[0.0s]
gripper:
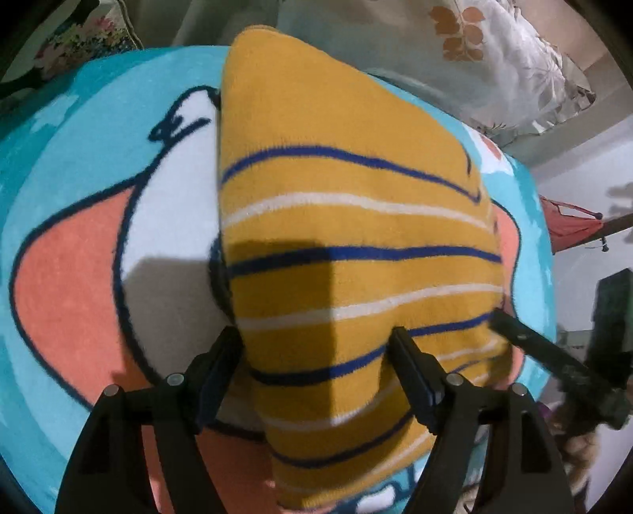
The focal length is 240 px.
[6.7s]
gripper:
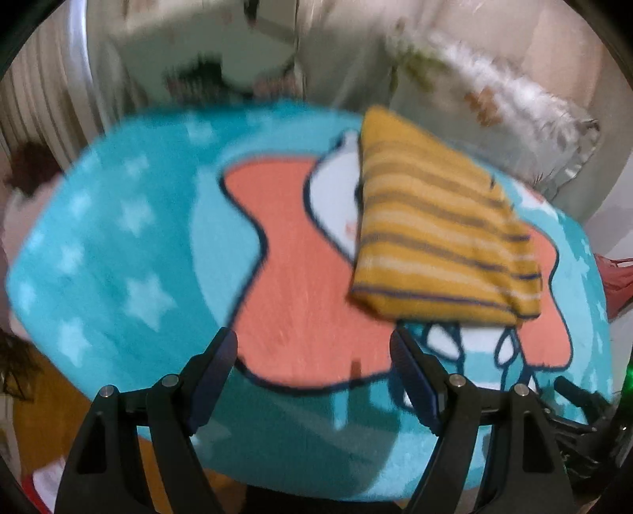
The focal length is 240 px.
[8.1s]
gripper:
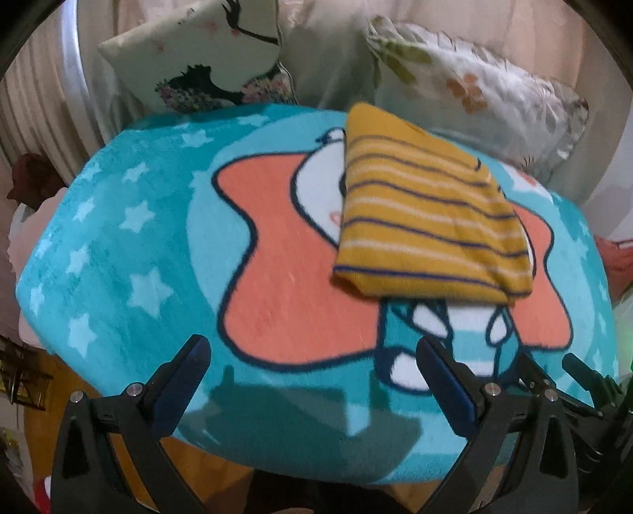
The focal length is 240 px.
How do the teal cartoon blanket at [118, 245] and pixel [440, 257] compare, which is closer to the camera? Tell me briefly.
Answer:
Closer: pixel [440, 257]
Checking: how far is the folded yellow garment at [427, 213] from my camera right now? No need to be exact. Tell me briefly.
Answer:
21 cm from the camera.
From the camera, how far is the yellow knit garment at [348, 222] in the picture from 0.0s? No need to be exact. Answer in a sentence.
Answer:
Its depth is about 9 cm.
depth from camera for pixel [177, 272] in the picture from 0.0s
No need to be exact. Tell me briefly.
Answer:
About 11 cm.
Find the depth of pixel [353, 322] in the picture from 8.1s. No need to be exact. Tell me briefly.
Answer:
About 19 cm.
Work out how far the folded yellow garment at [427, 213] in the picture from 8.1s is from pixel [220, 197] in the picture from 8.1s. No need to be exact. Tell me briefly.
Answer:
Around 22 cm, point to point.
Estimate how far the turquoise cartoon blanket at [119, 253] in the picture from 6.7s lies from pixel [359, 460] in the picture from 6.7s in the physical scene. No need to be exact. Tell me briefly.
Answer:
Roughly 29 cm.
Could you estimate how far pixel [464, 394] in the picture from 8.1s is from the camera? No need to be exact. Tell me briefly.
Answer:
Depth: 6 cm.
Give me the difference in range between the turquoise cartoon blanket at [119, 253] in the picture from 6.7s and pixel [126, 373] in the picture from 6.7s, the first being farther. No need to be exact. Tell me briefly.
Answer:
Around 6 cm deeper.
